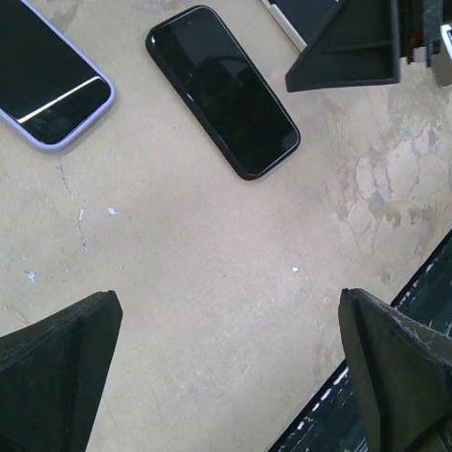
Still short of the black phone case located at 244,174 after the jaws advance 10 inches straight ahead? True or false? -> False.
